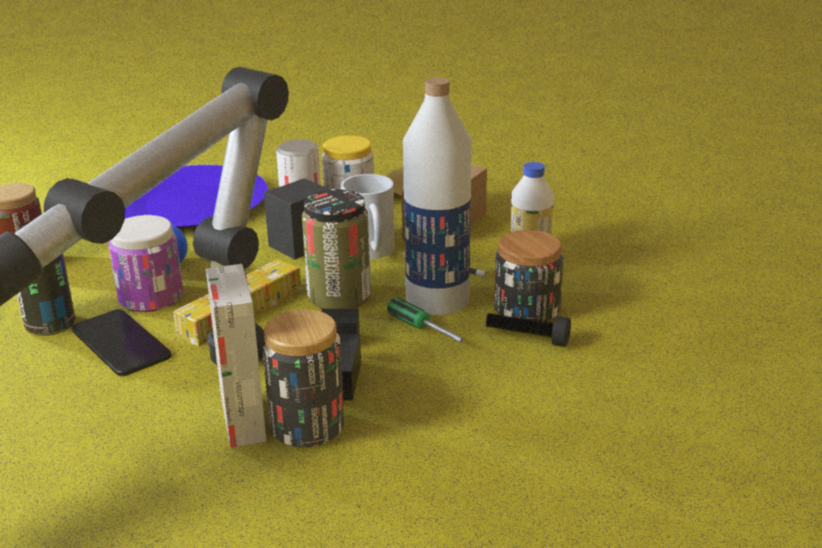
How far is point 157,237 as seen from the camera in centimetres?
134.6

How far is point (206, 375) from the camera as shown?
4.091ft

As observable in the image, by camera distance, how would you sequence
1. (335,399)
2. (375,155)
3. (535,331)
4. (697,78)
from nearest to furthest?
(335,399) → (535,331) → (375,155) → (697,78)

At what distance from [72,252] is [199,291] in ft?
0.83

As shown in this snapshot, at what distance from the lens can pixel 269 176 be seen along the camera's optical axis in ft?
5.95

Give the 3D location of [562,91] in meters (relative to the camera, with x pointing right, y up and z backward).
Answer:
(0.332, 0.401, -2.229)

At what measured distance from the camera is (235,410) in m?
1.10

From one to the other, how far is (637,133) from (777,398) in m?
0.90

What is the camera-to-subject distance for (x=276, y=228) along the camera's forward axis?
1.53 meters

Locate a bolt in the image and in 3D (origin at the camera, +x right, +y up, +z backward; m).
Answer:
[533, 327], at (0.157, -0.068, -1.293)

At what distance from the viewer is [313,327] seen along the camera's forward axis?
1.08 m

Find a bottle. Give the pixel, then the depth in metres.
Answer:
[437, 205], 1.295 metres

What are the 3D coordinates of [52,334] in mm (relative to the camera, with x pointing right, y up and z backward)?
(-471, -79, -1335)

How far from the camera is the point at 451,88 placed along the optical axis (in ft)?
7.40

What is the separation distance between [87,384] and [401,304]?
40.7 cm

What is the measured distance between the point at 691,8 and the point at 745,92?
0.77 meters

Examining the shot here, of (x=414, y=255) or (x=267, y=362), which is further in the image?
(x=414, y=255)

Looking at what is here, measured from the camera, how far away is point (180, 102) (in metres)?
2.20

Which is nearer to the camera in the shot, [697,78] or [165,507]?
[165,507]
